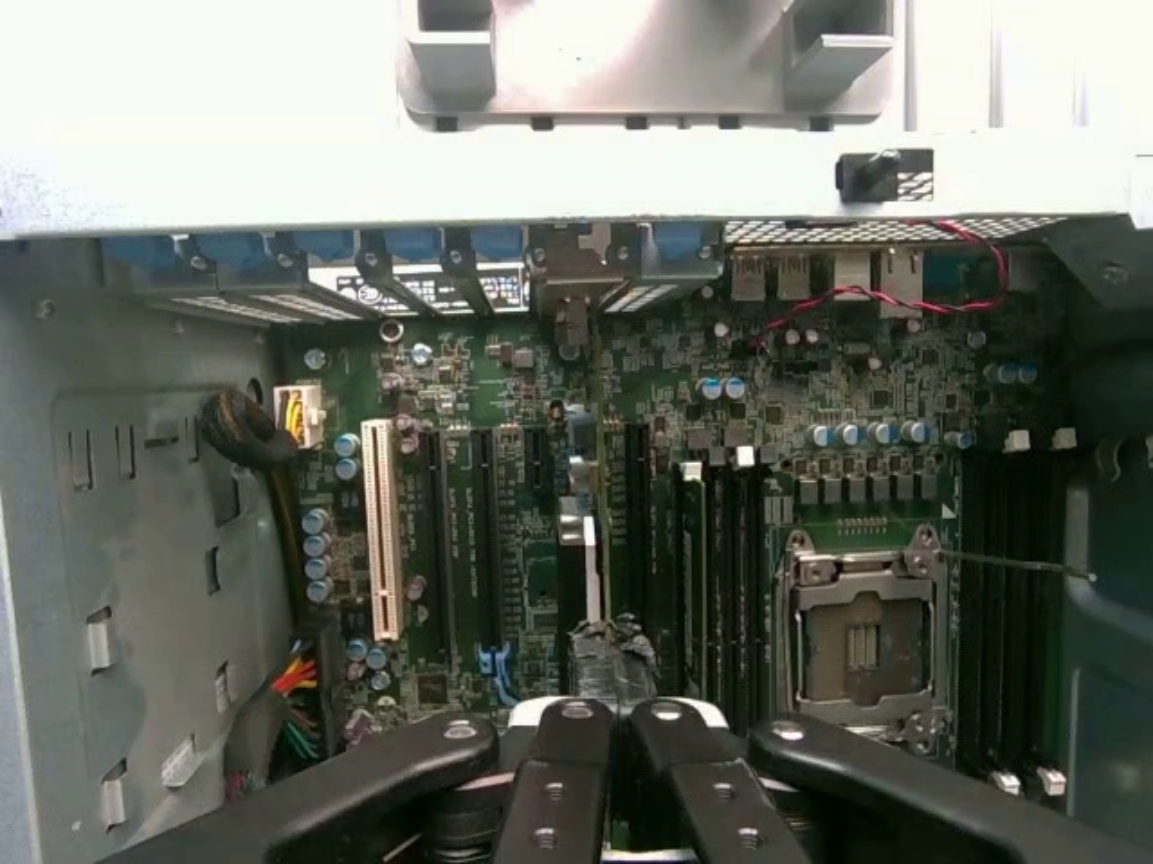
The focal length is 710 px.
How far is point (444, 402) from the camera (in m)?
0.28
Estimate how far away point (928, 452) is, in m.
0.30
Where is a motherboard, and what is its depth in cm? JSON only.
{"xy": [723, 477], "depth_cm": 28.5}
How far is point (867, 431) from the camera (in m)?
0.29
